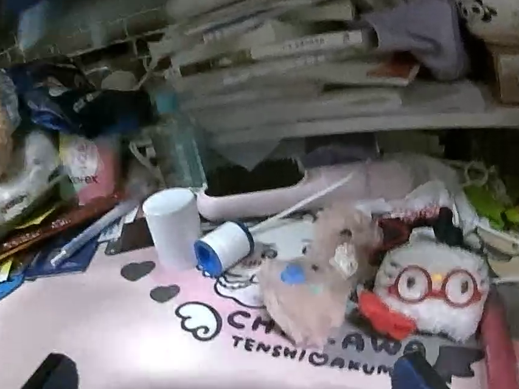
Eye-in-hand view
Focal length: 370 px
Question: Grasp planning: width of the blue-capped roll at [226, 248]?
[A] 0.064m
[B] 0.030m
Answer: B

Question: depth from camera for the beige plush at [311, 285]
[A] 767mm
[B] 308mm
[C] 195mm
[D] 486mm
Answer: C

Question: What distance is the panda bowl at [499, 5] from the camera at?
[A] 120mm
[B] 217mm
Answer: B

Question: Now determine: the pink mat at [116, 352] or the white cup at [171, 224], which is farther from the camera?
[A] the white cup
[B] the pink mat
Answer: A

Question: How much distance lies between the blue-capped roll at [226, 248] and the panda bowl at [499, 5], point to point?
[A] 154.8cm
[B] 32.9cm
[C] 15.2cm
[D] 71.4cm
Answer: B

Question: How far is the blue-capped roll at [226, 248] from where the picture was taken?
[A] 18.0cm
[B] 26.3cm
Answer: B

